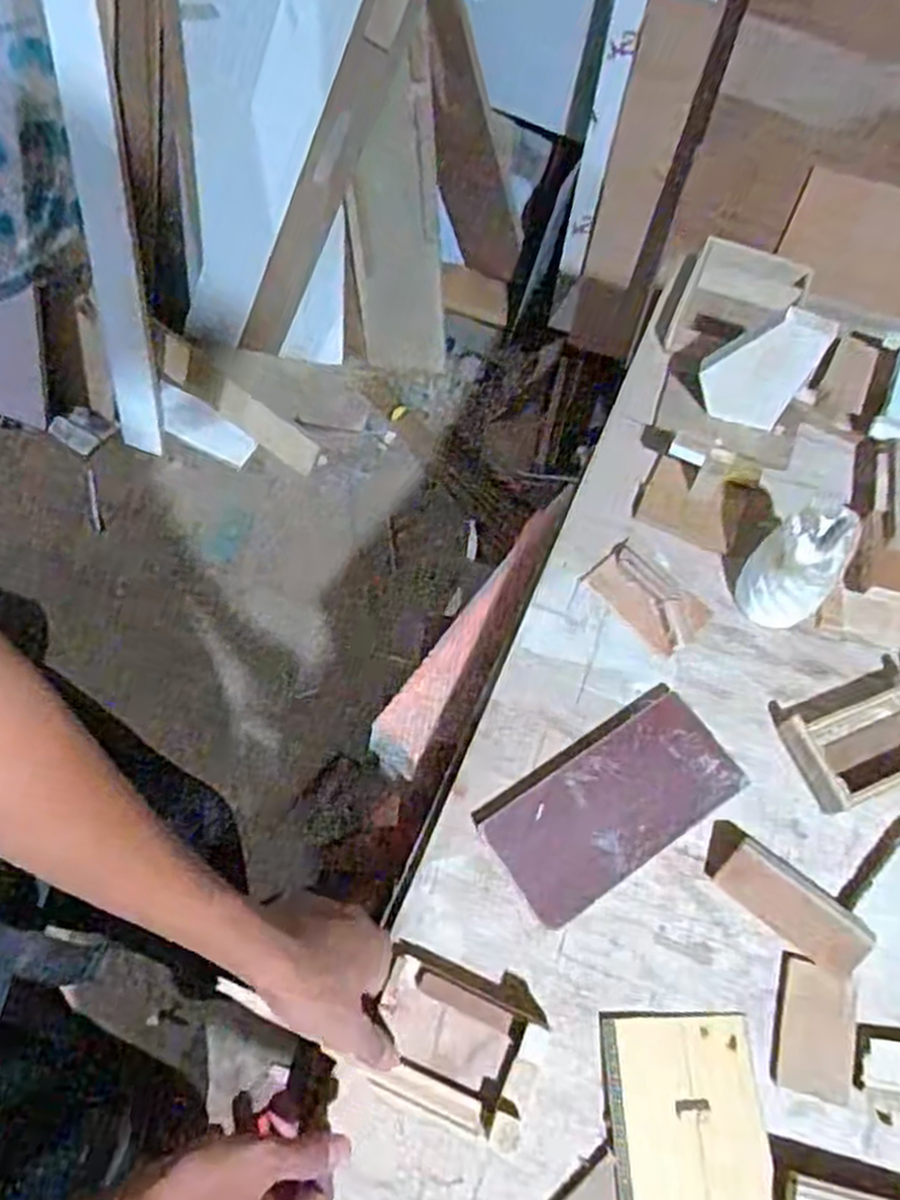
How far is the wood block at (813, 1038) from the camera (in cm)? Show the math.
Edge pixels: (821, 968), (809, 1096)
True size ~ 8.9 cm
Size in pixels = sqrt((821 - 809)**2 + (1096 - 968)**2) = 129 px
Focal length ~ 800 px
Distance = focal length * true size / size in pixels = 800 * 8.9 / 129 = 55.2 cm
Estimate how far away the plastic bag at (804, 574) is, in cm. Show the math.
Edge pixels: (845, 506), (751, 622)
True size ~ 12.0 cm
Size in pixels = sqrt((845 - 751)**2 + (622 - 506)**2) = 149 px
Distance = focal length * true size / size in pixels = 800 * 12.0 / 149 = 64.4 cm
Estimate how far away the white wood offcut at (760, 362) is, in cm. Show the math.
Edge pixels: (803, 309), (718, 420)
True size ~ 12.2 cm
Size in pixels = sqrt((803 - 718)**2 + (420 - 309)**2) = 140 px
Distance = focal length * true size / size in pixels = 800 * 12.2 / 140 = 69.7 cm
